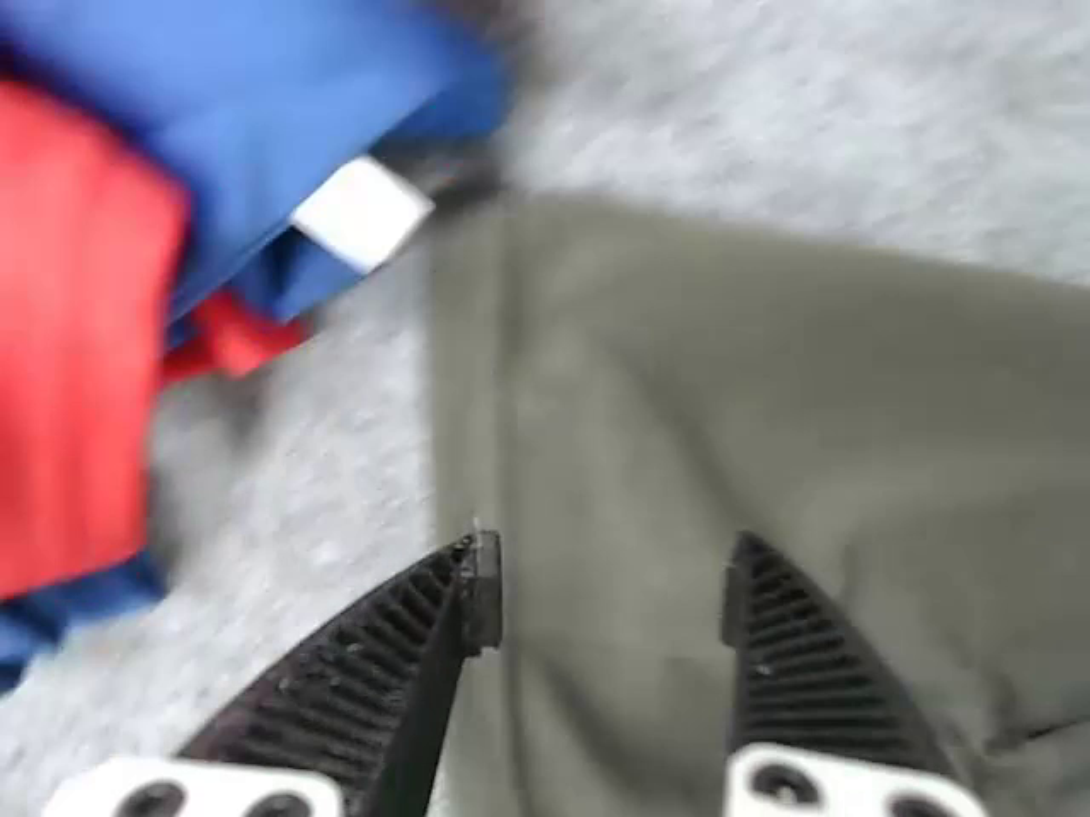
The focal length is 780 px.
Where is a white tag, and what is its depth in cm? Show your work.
Pixel: (360, 213)
Edges: (328, 251), (394, 173)
Size in pixels = sqrt((394 - 328)^2 + (251 - 173)^2) = 102 px
Physical size ≈ 1.7 cm
Distance = focal length * physical size / size in pixels = 780 * 1.7 / 102 = 13.0 cm
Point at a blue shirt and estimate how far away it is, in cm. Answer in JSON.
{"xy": [305, 104], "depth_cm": 12.0}
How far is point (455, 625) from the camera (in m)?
0.109
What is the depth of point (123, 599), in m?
0.182
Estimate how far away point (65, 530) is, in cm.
14.3
